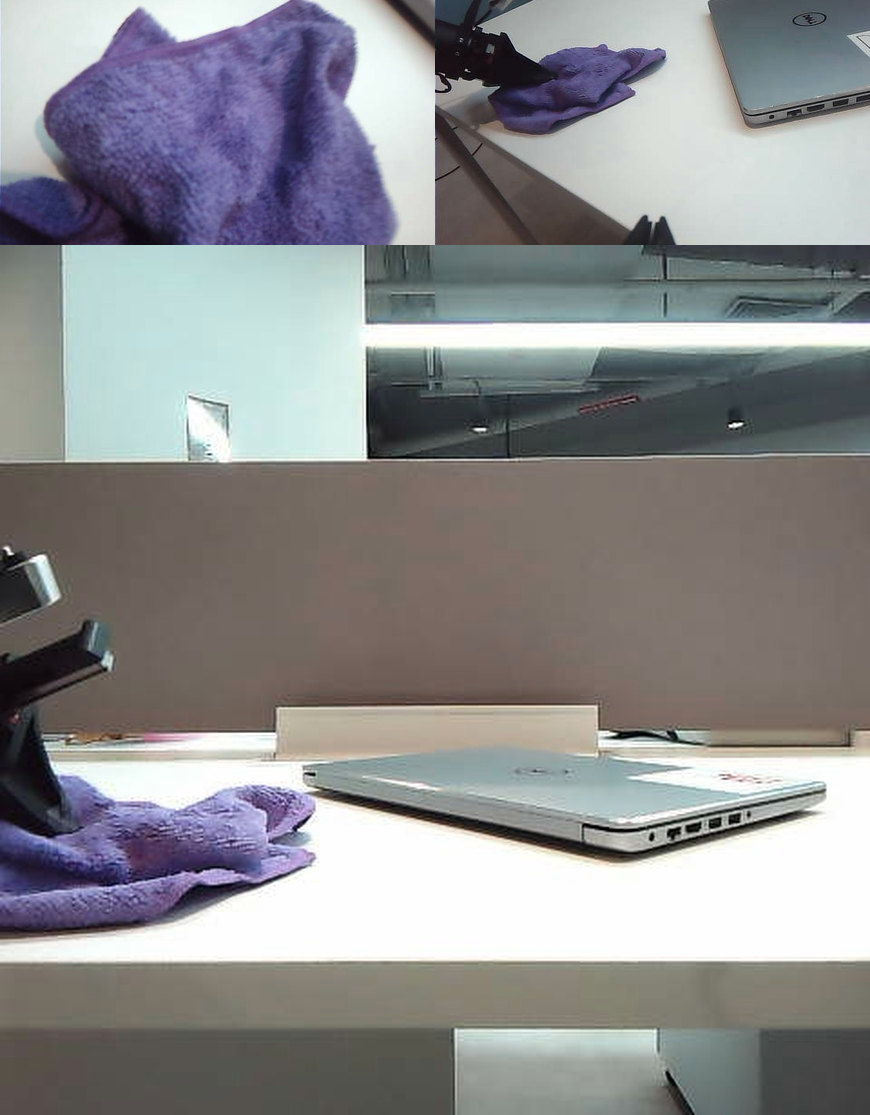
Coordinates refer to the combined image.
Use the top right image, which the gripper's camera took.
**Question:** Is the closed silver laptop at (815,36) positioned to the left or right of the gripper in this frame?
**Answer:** right

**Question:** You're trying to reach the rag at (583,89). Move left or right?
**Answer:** left

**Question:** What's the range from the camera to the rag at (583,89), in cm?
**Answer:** 41.5 cm

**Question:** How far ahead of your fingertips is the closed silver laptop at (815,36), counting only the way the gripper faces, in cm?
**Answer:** 32.1 cm

